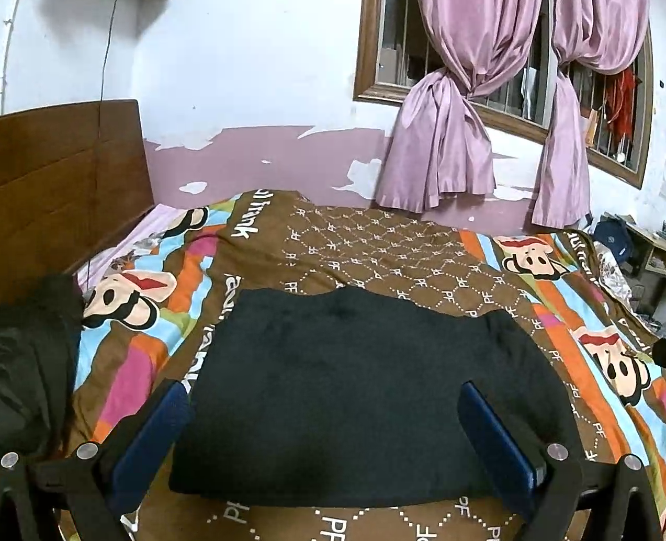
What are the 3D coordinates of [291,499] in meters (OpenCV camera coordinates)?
(-0.036, 0.211, 0.242)

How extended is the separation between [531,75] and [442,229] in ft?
3.135

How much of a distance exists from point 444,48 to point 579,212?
0.977m

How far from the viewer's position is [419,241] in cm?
103.6

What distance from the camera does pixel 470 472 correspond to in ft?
0.879

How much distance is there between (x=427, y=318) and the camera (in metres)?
0.434

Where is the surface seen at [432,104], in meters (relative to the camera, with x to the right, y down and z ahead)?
(0.378, -0.628, 1.058)

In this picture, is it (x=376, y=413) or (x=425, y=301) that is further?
(x=425, y=301)

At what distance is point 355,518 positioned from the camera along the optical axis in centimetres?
26.5

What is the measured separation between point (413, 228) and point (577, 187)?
0.900 meters

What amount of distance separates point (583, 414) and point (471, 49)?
4.051 feet

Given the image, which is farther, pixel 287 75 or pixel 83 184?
pixel 287 75

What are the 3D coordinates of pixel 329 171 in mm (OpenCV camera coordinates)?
(-10, -391, 1235)

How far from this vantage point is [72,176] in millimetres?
669

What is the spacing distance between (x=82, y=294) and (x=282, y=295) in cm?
57.5

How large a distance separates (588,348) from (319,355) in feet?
2.457

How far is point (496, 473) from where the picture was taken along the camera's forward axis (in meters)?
0.071

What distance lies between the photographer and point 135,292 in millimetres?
616

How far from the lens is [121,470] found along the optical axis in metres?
0.056

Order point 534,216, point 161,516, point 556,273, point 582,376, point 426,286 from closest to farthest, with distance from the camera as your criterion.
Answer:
1. point 161,516
2. point 582,376
3. point 426,286
4. point 556,273
5. point 534,216

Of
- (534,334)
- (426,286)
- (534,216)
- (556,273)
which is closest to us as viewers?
(534,334)

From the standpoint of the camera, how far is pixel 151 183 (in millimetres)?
1200

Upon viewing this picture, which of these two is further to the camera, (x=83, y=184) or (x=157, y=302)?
(x=83, y=184)
